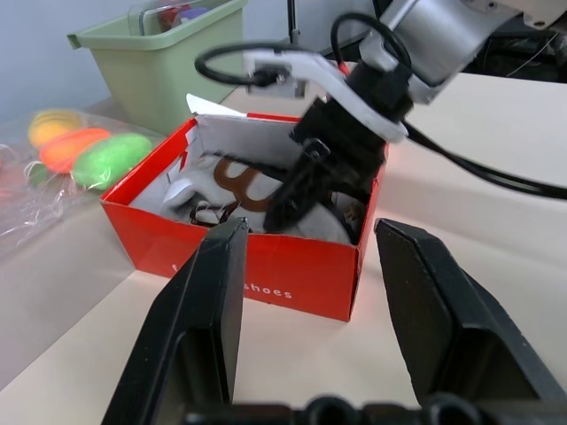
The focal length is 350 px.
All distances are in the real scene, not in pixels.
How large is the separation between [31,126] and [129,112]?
0.140 metres

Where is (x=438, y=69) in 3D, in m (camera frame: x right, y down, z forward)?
(0.097, -0.091, 0.217)

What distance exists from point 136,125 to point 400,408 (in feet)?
1.784

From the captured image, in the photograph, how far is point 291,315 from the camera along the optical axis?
0.890 feet

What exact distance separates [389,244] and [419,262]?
19mm

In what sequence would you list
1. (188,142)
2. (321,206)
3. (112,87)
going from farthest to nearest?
(112,87), (188,142), (321,206)

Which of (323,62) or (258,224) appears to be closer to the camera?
(323,62)

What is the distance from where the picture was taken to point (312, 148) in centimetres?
23.3

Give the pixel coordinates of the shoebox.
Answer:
[257, 279]

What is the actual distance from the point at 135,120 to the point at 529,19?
47.5 cm

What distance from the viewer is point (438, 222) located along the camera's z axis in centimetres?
33.6

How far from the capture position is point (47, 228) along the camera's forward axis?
1.189 feet

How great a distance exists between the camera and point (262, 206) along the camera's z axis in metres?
0.298

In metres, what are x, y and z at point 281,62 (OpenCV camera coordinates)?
(-0.001, -0.091, 0.210)

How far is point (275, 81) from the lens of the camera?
0.223 metres

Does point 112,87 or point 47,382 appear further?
point 112,87

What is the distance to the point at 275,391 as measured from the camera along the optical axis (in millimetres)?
227

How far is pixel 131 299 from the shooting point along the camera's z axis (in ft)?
0.963
